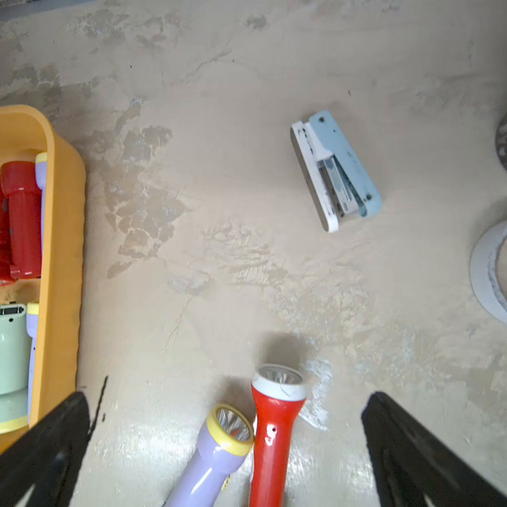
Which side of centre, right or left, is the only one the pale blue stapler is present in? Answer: right
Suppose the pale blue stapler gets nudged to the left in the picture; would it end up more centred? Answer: yes
